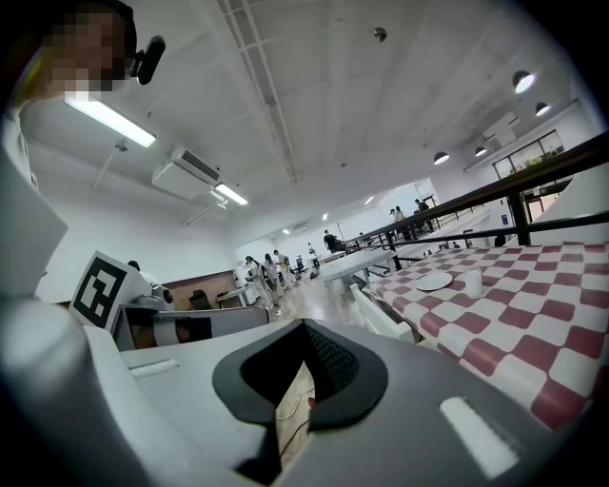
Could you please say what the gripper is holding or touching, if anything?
The gripper doesn't appear to be holding anything.
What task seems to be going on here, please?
Unclear; possibly handling the tableware on a checkered table.
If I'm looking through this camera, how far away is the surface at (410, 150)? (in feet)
approx. 11.5 ft
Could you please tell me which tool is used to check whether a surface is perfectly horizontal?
A spirit level.
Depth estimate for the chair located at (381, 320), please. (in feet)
approx. 0.9 ft
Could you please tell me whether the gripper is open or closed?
The dark fingertips meet or nearly meet at the far end, with a gap between them nearer the camera, so it's hard to say for certain.
